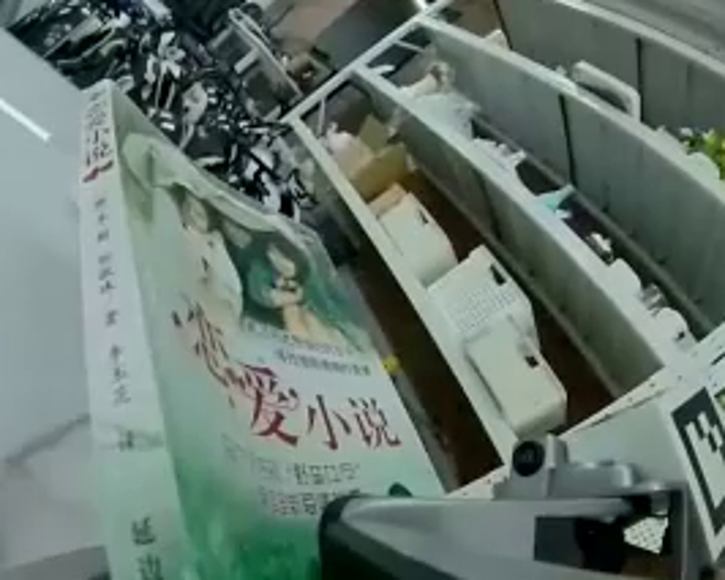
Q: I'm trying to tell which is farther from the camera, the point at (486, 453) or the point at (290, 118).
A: Probably the point at (290, 118).
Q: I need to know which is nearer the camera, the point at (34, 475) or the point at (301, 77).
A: The point at (34, 475), it seems.
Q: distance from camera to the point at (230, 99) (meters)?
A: Close to 1.58 meters.
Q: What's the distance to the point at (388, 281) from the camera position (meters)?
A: Approximately 2.10 meters.
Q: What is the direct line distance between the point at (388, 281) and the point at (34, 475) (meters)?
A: Best guess: 1.99 meters.
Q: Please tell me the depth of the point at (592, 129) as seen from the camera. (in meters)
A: That's 1.42 meters.
